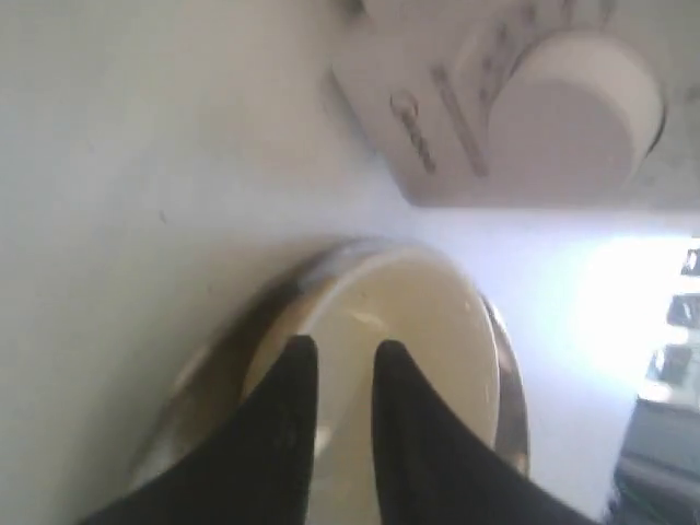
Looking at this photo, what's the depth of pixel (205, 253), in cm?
18.9 centimetres.

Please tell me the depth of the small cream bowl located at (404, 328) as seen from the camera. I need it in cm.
22.8 centimetres.

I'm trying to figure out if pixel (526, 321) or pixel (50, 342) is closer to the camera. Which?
Pixel (50, 342).

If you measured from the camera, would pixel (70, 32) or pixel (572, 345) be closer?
Pixel (70, 32).

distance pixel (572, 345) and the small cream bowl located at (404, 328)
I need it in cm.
16.7 centimetres.

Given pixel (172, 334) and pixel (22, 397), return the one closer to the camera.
Pixel (22, 397).

